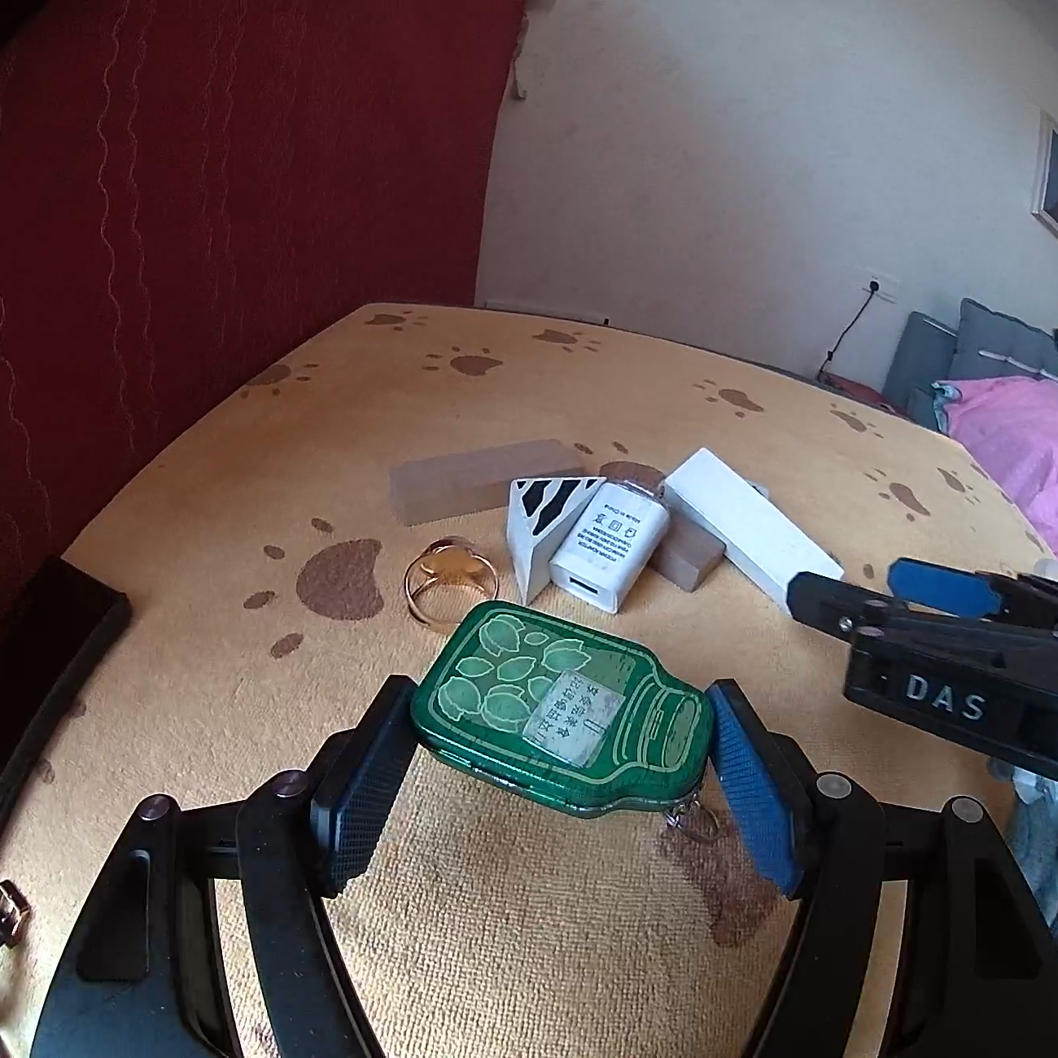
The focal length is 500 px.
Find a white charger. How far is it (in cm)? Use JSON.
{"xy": [614, 538], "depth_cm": 18.4}
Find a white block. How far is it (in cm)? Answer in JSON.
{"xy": [705, 490], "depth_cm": 21.8}
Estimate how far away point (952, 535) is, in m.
0.30
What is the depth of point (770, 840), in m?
0.07
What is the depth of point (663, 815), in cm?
13.1
